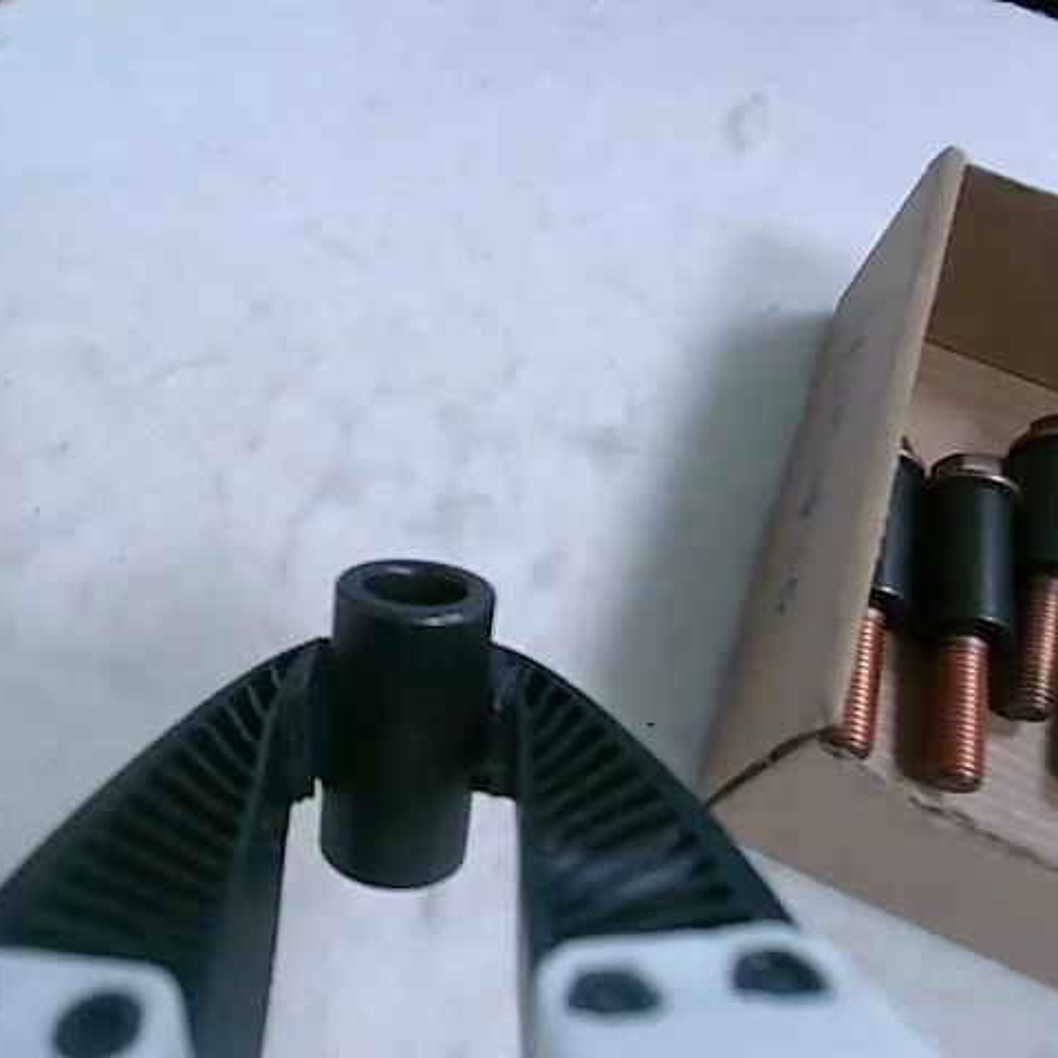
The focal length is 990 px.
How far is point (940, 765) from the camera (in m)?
0.187
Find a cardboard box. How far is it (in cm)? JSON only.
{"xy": [818, 532], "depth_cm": 18.6}
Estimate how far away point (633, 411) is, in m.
0.237
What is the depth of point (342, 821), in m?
0.127
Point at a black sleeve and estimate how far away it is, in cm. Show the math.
Position in the image: (406, 715)
Endpoints: (392, 886), (421, 561)
Size in the image = √((421 - 392)² + (886 - 561)²) = 326 px
Actual size ≈ 4.2 cm
Distance from the camera = focal length · actual size / size in the image = 990 · 4.2 / 326 = 12.8 cm
